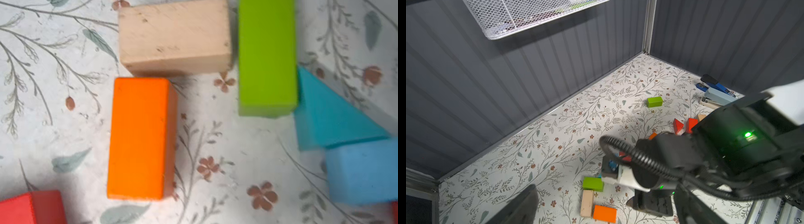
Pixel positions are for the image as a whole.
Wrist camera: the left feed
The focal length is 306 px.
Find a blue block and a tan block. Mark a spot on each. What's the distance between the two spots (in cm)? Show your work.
Blue block: at (394, 167), depth ≈ 15.0 cm
Tan block: at (174, 35), depth ≈ 16.1 cm
Gap in the image plane ≈ 12.7 cm
Depth gap = 16.1 - 15.0 = 1.1 cm
Straight-line distance = √(gap in the image plane² + depth gap²) = √(12.7² + 1.1²) = 12.7 cm
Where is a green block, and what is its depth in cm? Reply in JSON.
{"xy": [266, 49], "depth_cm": 15.7}
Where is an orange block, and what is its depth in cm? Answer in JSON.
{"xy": [143, 137], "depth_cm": 15.6}
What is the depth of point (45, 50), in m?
0.193
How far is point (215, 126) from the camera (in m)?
0.185
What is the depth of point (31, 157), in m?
0.187
